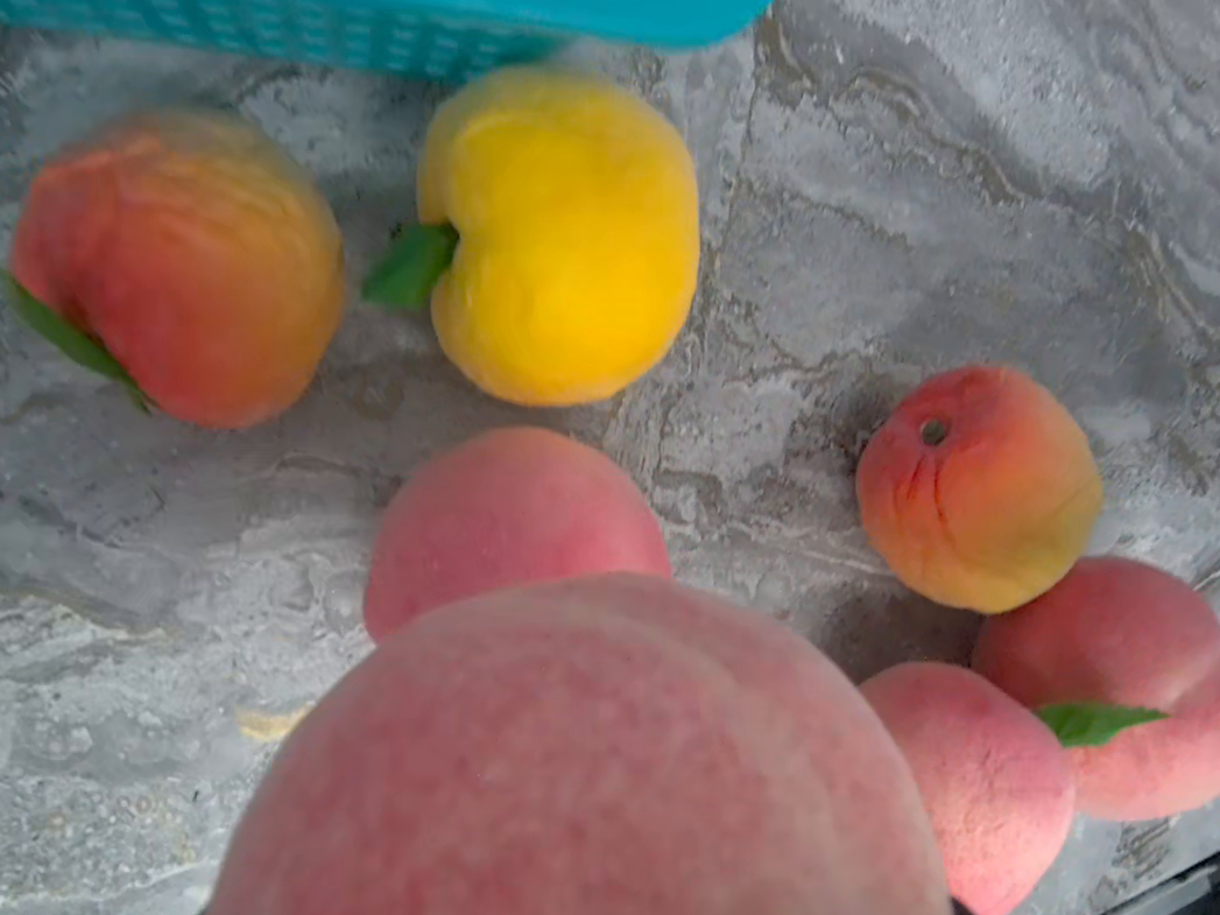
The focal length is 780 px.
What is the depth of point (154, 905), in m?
0.217
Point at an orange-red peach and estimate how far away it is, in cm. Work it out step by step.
Position in the image: (177, 266)
Endpoints: (107, 352), (284, 156)
Apparent size = sqrt((284 - 107)^2 + (352 - 156)^2) = 264 px
True size ≈ 5.5 cm
Depth = focal length * true size / apparent size = 780 * 5.5 / 264 = 16.2 cm
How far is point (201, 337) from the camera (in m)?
0.163
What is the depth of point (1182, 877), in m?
0.337
